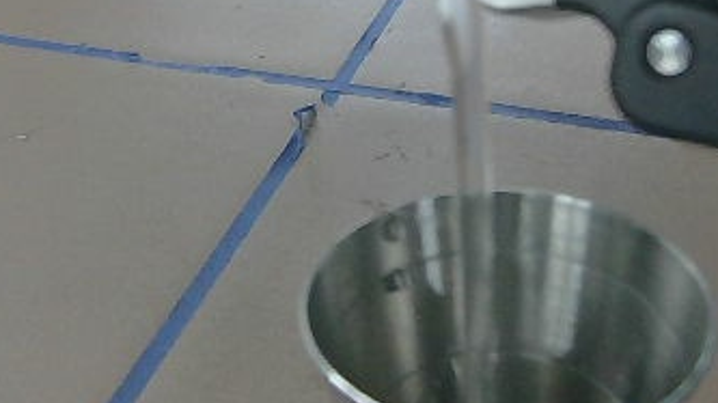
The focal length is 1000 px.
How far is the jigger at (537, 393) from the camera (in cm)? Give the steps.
True size ~ 5.5 cm
Opposite edges: (337, 393), (688, 393)
Apparent size = 688 - 337 = 351 px
Distance from the camera = focal length * true size / apparent size = 1000 * 5.5 / 351 = 15.7 cm
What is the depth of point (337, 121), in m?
0.56
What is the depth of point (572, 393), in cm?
19.3
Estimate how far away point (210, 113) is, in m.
0.57
